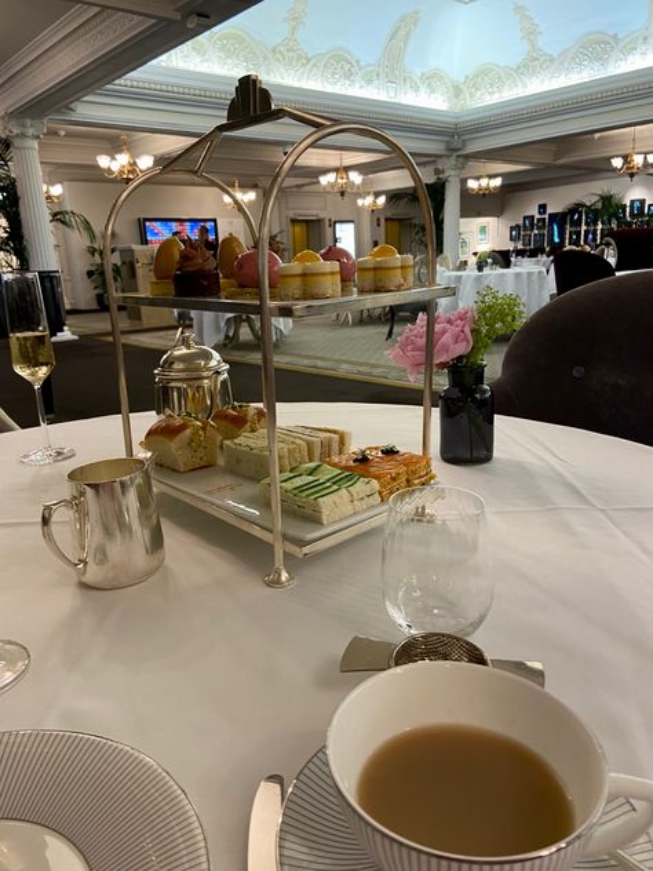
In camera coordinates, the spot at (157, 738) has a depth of 48.6 cm.
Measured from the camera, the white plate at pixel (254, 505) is 69.7 cm away.
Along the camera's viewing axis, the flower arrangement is 81.6 cm out.
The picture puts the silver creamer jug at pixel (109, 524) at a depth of 60.8 cm.
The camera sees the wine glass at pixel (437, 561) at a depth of 53.0 cm.
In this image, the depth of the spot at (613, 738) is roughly 47.5 cm.
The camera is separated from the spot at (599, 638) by 55.7 cm.
